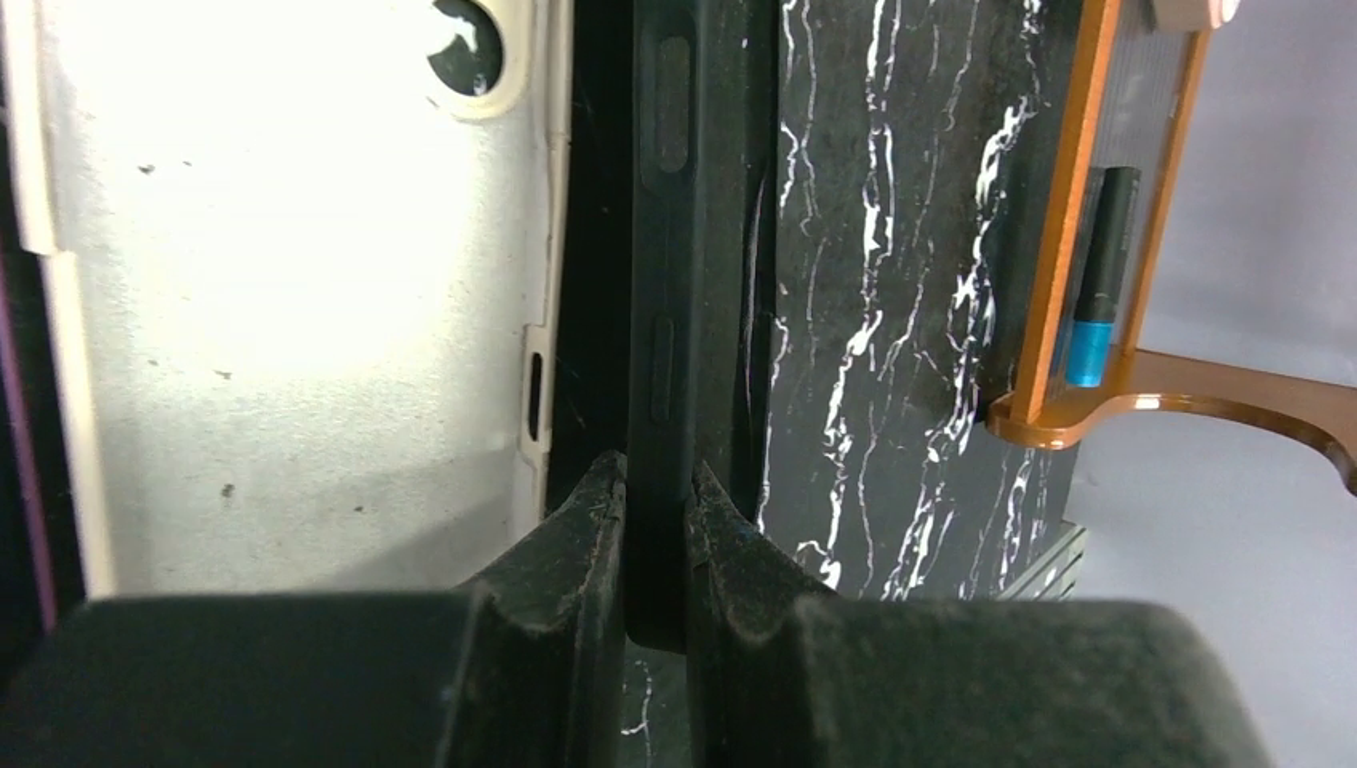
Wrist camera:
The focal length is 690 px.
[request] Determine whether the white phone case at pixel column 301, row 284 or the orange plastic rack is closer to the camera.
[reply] The white phone case is closest.
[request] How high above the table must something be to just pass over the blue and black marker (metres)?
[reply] Its top is 0.036 m up.
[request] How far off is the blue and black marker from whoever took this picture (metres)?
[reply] I'd estimate 0.328 m.
